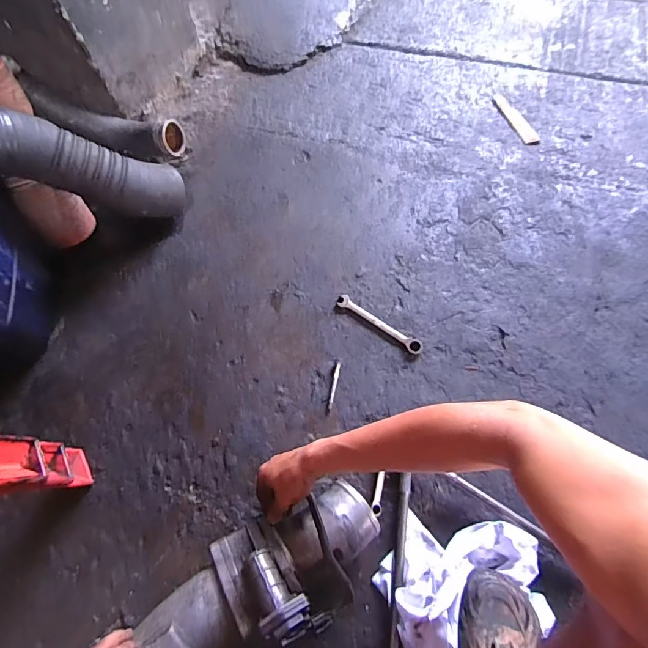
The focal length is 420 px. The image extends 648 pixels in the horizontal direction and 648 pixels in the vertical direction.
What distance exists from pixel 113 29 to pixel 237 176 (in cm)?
33.0

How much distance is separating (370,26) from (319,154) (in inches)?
19.73

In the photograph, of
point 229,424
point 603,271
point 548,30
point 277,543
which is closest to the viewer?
point 277,543

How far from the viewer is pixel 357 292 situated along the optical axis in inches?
30.73

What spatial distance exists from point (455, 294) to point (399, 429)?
1.260ft

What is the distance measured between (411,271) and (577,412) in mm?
361

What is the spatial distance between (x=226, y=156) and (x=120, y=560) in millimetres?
783

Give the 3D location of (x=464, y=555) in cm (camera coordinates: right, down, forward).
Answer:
(20.1, 33.2, 60.7)

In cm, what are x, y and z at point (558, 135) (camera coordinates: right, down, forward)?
(51.2, -41.3, 91.4)

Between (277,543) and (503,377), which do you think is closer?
(277,543)

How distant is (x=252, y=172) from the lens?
2.920 ft

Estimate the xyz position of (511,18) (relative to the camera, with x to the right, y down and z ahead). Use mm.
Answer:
(513, -839, 1137)

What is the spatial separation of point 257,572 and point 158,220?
0.656m

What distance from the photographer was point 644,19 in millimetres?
1118

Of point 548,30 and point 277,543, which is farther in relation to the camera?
point 548,30

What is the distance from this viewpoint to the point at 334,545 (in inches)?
21.47

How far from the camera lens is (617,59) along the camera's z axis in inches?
40.93

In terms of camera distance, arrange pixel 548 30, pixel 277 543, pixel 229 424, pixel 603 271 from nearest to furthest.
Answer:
pixel 277 543 → pixel 229 424 → pixel 603 271 → pixel 548 30

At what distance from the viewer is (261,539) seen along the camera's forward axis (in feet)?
1.794

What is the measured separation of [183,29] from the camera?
0.909 metres

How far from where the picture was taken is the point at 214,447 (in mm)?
689

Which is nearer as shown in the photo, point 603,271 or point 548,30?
point 603,271

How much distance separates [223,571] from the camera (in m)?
0.521
